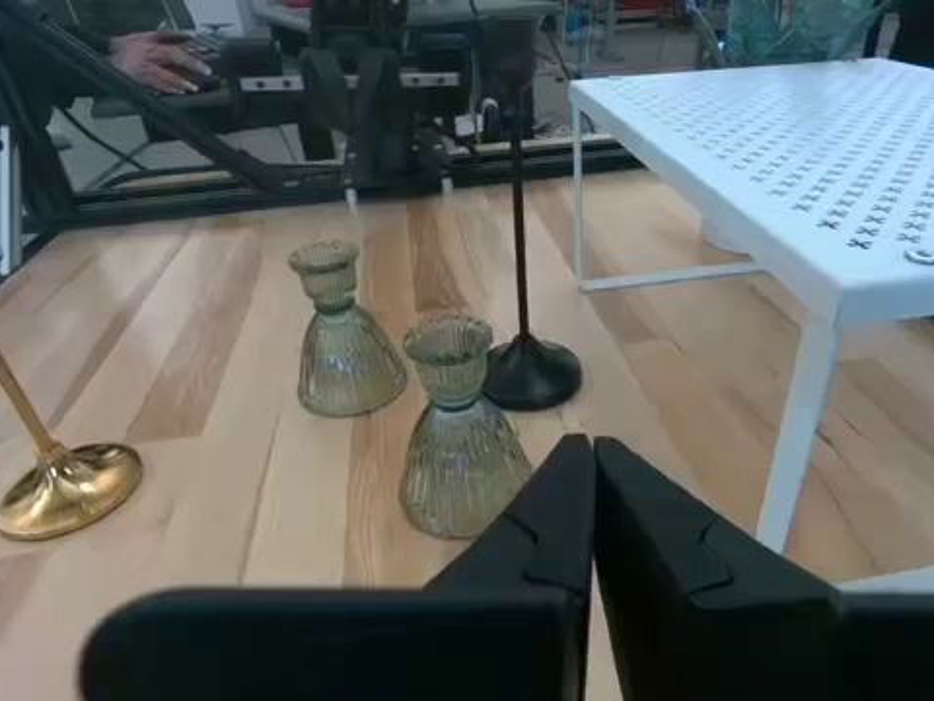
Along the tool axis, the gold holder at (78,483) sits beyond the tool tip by 182 millimeters.
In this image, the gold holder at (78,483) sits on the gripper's left.
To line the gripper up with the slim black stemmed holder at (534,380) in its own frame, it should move 10 millimeters to the left and 94 millimeters down.
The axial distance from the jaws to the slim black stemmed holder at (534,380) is 256 millimeters.
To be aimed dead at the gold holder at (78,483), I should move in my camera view down.
